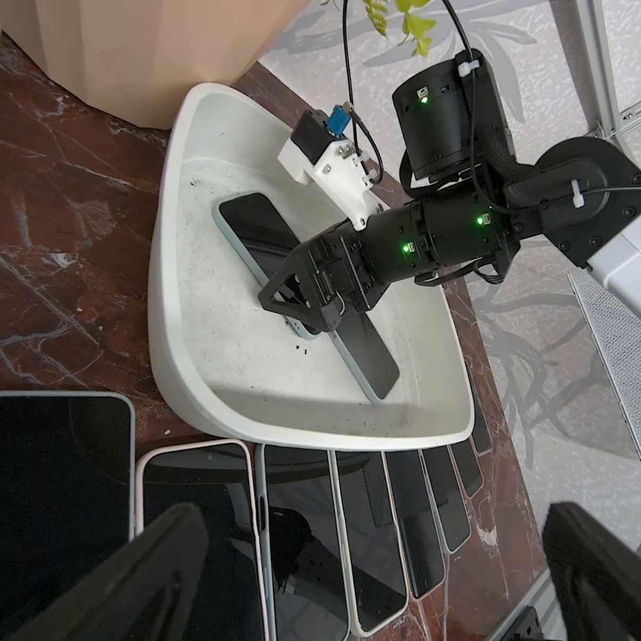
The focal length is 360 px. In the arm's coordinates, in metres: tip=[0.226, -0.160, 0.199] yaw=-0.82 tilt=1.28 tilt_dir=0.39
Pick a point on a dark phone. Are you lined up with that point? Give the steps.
Dark phone: pixel (419, 535)
Going straight down, the gripper lands at: (108, 563)
Offset right in the picture ~ 0.289 m
Offset up in the picture ~ 0.040 m
Picture right, in the arm's axes = (cos(yaw), sin(yaw)) = (cos(-0.82), sin(-0.82)) = (0.682, -0.731)
Picture up, in the arm's axes = (-sin(yaw), cos(yaw)) = (0.731, 0.682)
Move = offset right * picture right + offset up * picture up = 0.289 * (0.682, -0.731) + 0.040 * (0.731, 0.682) = (0.226, -0.184) m
Target = tip + move = (0.226, -0.160) + (0.226, -0.184) = (0.452, -0.344) m
Distance to move = sqrt(0.226**2 + (-0.184)**2) = 0.291 m
Lined up (within 0.02 m)? 0.291 >= 0.02, so no
